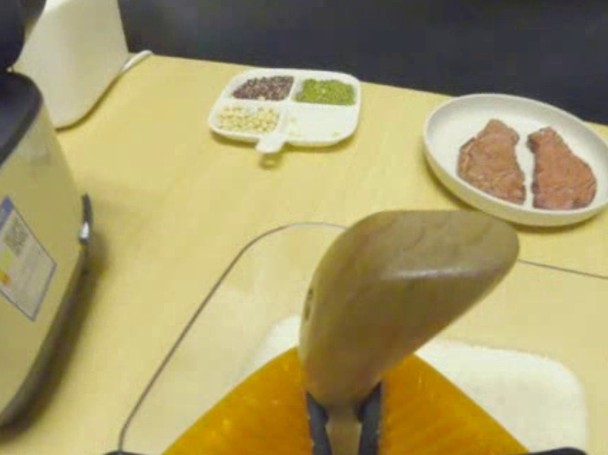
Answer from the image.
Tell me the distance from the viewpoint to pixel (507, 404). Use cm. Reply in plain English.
Judging by eye, pixel (507, 404) is 23.3 cm from the camera.
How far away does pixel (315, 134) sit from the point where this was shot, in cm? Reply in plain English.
The distance from the camera to pixel (315, 134) is 44.8 cm.
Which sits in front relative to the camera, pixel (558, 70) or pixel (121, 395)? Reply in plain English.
Of pixel (558, 70) and pixel (121, 395), nearest the camera position is pixel (121, 395).
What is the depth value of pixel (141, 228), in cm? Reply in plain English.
In this image, the depth of pixel (141, 228) is roughly 36.7 cm.
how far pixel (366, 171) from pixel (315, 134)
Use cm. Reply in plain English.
Pixel (366, 171) and pixel (315, 134) are 7.1 cm apart.
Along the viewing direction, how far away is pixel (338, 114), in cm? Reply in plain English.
Judging by eye, pixel (338, 114) is 47.5 cm from the camera.
